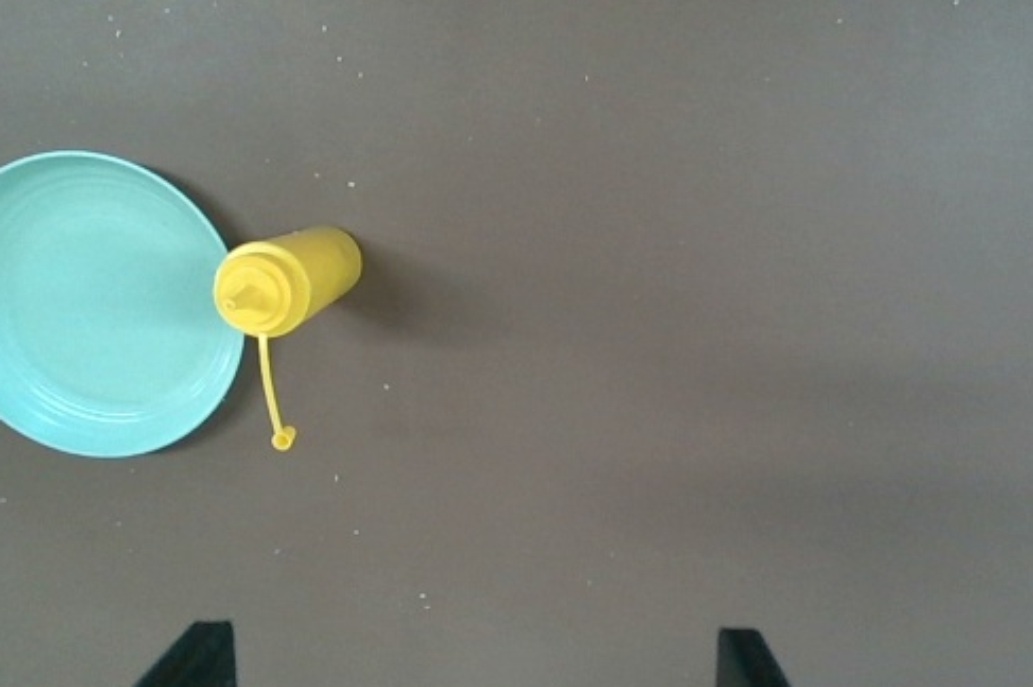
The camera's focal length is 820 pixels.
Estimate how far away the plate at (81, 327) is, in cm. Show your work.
Actual size ≈ 19.7 cm
Opposite edges: (55, 153), (113, 455)
Size in pixels = √((113 − 55)² + (455 − 153)²) = 308 px
Distance = focal length × actual size ÷ size in pixels = 820 × 19.7 ÷ 308 = 52.4 cm
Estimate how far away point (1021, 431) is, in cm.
56.8
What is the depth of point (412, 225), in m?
0.533
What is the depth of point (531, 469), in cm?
57.2
